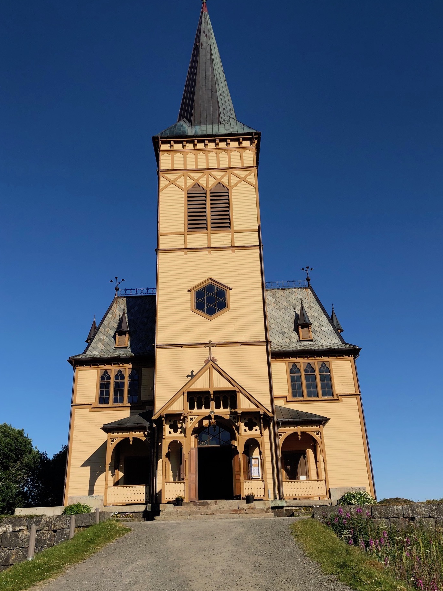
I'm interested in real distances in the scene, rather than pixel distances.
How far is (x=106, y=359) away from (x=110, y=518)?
1234cm

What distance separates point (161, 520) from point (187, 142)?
20968 millimetres

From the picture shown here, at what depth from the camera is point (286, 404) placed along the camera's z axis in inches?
1069

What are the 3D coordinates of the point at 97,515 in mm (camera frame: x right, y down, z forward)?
(-3576, 6355, 15032)

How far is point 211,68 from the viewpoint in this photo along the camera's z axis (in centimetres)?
3631

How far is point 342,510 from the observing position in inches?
548

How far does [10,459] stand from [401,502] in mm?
25934

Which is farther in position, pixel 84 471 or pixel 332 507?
pixel 84 471

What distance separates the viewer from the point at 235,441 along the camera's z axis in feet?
76.2

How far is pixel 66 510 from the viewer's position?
61.8 ft

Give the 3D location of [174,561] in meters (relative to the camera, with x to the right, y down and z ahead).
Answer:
(-1.02, 5.74, 11.21)

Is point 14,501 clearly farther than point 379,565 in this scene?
Yes

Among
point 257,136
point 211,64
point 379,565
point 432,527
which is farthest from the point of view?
point 211,64

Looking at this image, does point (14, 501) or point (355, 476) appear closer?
point (355, 476)

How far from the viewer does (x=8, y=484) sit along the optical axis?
1301 inches

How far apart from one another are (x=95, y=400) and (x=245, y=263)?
10753 mm

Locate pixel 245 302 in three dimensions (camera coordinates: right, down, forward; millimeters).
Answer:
(1255, 339, 26796)

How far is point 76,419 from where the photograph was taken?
27.0 metres

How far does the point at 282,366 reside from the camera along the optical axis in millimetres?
28075

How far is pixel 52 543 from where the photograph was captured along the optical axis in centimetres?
1334

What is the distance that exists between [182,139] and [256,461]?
18.7m

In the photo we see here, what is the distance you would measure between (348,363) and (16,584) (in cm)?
2152

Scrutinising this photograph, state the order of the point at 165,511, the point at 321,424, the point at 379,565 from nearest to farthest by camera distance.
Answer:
the point at 379,565 < the point at 165,511 < the point at 321,424
